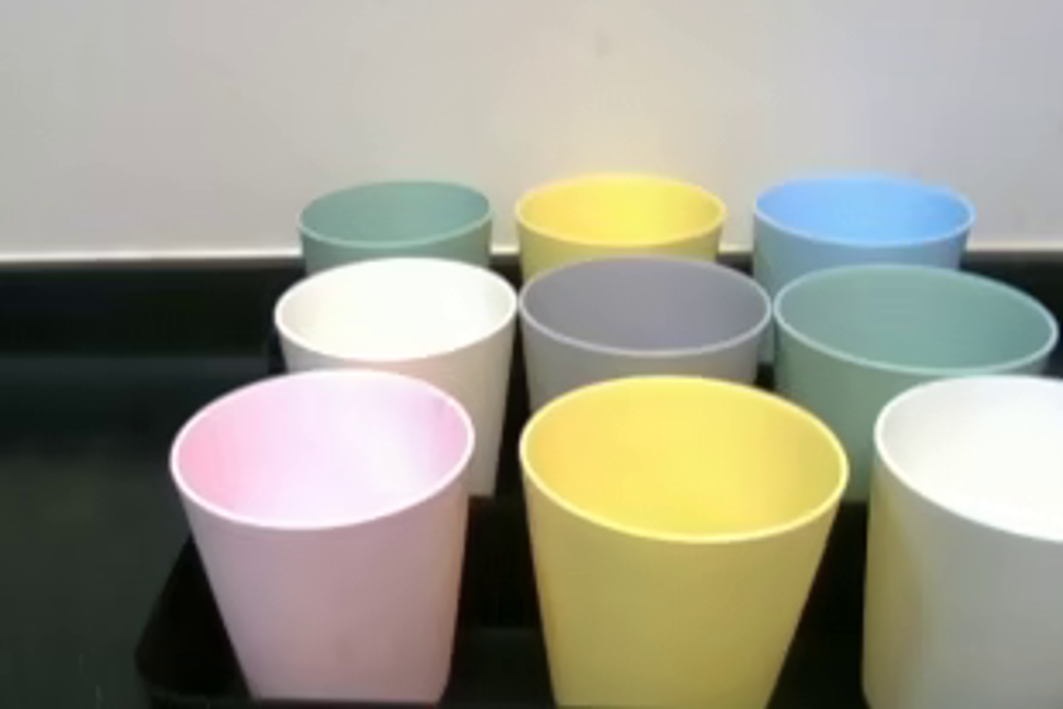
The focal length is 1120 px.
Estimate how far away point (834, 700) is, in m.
0.31
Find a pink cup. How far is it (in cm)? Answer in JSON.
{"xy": [325, 456], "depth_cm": 30.1}
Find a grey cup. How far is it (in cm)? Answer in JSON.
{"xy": [620, 314], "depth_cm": 36.2}
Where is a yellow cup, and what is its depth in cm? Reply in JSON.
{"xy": [682, 466], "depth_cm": 29.3}
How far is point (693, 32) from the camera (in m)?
0.42
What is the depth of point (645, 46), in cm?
42.3
